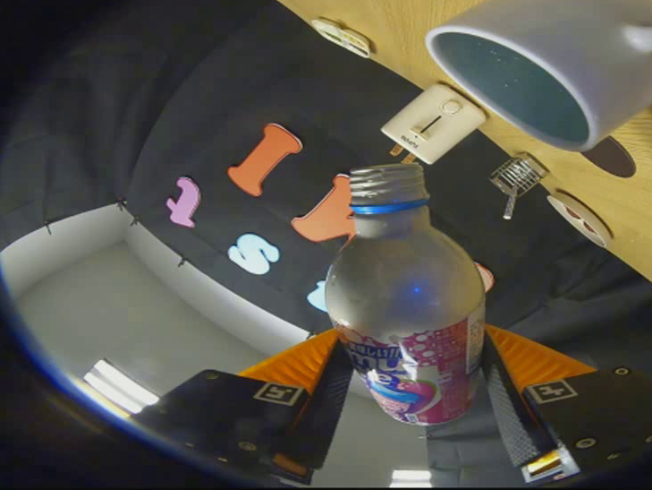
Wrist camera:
<question>The bottle at (408, 305) is it farther from camera than pixel (289, 312)? (yes/no)</question>
<answer>no</answer>
<question>distance from camera to the black cloth wall at (202, 116) in centimetres?</question>
<answer>82.9cm</answer>
<question>Checking: how far is the white switch box at (433, 123) from my camera right now in centimetres?</question>
<answer>43.1cm</answer>
<question>Of the dark round coaster at (610, 158) and pixel (567, 362), which sits deeper in the scene?</question>
<answer>the dark round coaster at (610, 158)</answer>
